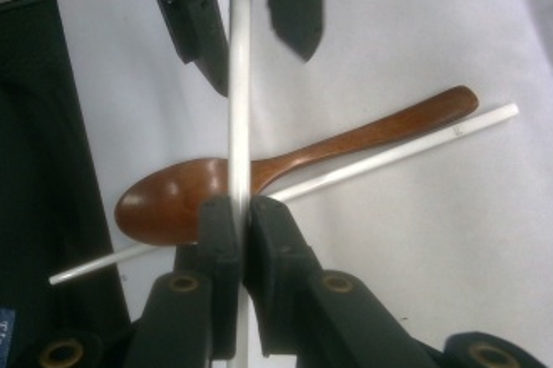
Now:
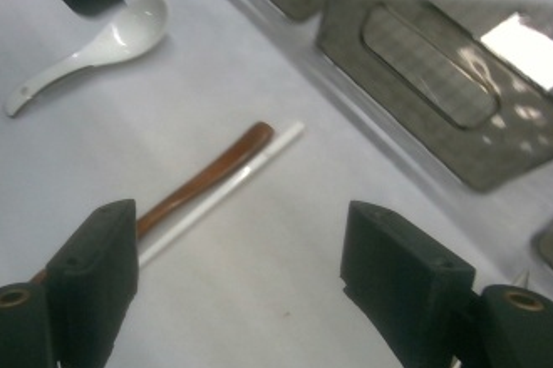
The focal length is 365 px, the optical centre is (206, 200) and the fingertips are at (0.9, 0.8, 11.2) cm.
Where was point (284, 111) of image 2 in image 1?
[497, 81]
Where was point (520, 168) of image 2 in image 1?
out of view
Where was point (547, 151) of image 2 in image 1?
out of view
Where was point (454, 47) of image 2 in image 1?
out of view
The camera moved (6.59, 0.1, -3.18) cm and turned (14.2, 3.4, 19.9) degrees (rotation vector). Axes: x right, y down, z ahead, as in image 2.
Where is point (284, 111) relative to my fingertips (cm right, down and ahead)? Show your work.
In image 1: (497, 81)
Lens distortion: small
With the camera's turn undone = (497, 81) rotated by (-14.2, -3.4, -19.9) degrees = (408, 100)
Disparity in x = 408 - 284 = 124 px
Pixels from centre = 408 - 206 = 202 px
Depth = (focal length * move right - pixels from centre * move ahead) / disparity = (365 * 6.59 - 202 * (-3.18)) / 124 = (2405.35 - (-642.36)) / 124 = 3047.71 / 124 = 24.6 cm
Right of the camera = (x - centre x) * depth / focal length = (284 - 206) * 24.6 / 365 = 5.3 cm
Down from the camera = (y - centre y) * depth / focal length = (111 - 200) * 24.6 / 365 = -6.0 cm
From the fingertips = (right, down, depth) - fingertips = (5.3, -6.0, 24.6) - (0.9, 0.8, 11.2) = (4.4, -6.8, 13.4) cm
If I closed now, would that point be between the fingertips? no
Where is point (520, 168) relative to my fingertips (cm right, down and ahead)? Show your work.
In image 1: out of view, so can't triangulate
Depth ≈ 18.2 cm
Right of the camera = (x - centre x) * depth / focal length = (520 - 206) * 18.2 / 365 = 15.7 cm
Down from the camera = (y - centre y) * depth / focal length = (168 - 200) * 18.2 / 365 = -1.6 cm
From the fingertips = (right, down, depth) - fingertips = (15.7, -1.6, 18.2) - (0.9, 0.8, 11.2) = (14.8, -2.4, 7.0) cm
If I closed now, would that point be between the fingertips? no
